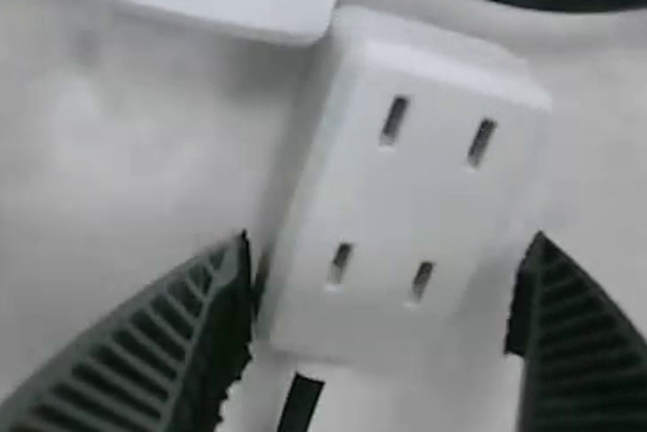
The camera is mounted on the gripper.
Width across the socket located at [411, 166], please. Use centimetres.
2.6
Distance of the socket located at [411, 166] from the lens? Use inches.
3.7
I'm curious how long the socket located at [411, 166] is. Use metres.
0.045
